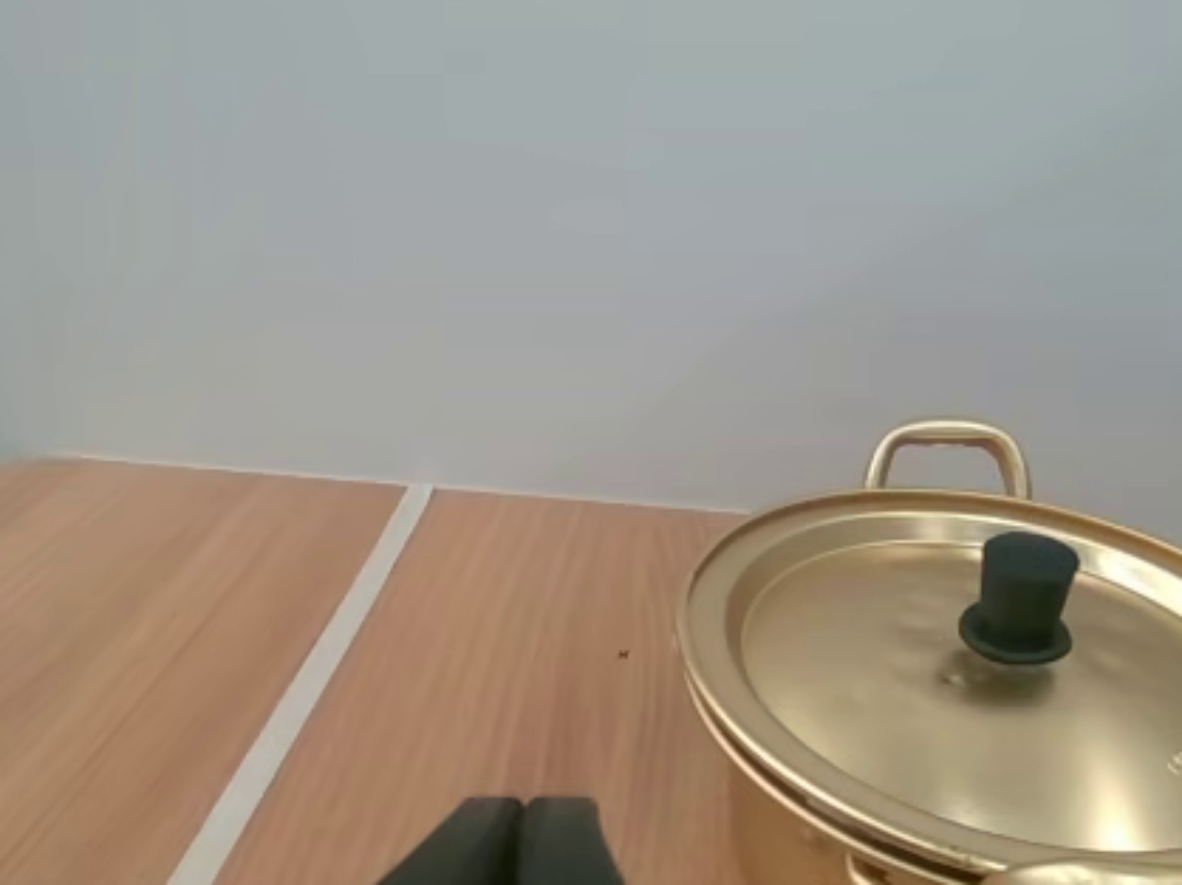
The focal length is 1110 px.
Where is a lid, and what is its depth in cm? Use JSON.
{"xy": [993, 682], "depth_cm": 26.2}
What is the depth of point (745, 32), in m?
0.396
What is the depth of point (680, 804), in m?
0.332
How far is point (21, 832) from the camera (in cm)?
30.8
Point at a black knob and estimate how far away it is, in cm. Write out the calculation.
Location: (1010, 626)
Edge pixels: (1012, 664), (1025, 531)
Apparent span = √((1025 − 1012)² + (664 − 531)²) = 134 px
Actual span ≈ 3.3 cm
Depth = focal length × actual span ÷ apparent span = 1110 × 3.3 ÷ 134 = 27.3 cm
